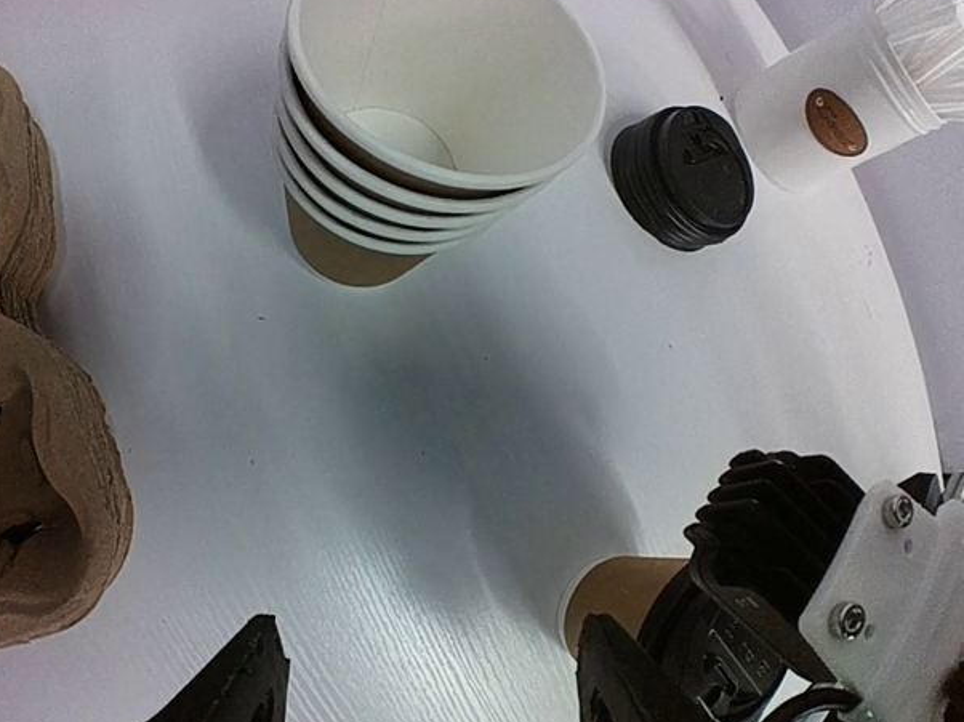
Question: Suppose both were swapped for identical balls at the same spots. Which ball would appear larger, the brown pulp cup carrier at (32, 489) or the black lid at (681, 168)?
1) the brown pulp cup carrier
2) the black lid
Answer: 1

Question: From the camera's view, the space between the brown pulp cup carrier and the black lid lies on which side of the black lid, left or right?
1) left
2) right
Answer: 1

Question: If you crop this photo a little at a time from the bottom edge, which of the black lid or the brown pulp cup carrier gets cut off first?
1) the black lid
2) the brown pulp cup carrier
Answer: 2

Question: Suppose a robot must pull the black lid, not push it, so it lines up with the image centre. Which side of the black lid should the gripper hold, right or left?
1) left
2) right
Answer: 1

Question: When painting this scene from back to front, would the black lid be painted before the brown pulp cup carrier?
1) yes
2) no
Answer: 1

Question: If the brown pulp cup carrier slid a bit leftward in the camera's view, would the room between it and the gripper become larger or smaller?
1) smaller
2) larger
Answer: 2

